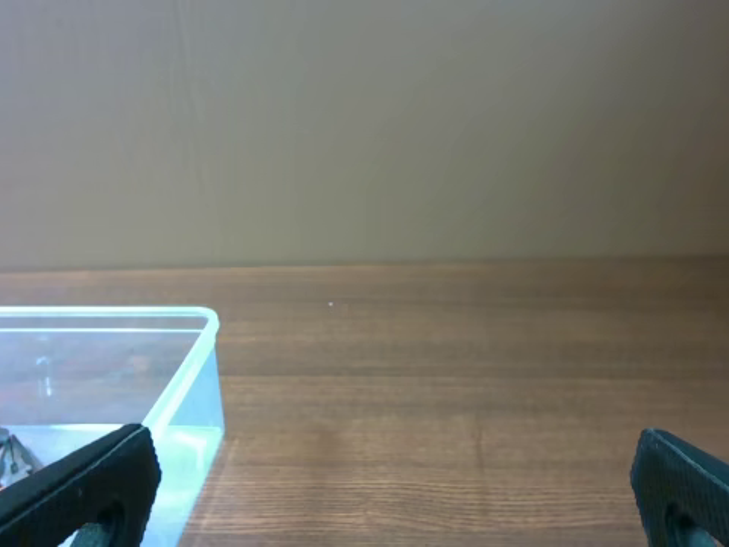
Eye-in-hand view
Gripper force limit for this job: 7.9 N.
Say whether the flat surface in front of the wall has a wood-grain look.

Yes, it does.

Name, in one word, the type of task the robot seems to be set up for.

Manipulation

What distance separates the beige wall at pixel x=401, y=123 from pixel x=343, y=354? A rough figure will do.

28 cm.

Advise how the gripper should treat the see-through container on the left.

Approach it slowly and avoid knocking or squeezing its rim too hard.

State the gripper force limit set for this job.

The gripper force limit is 7.9 N.

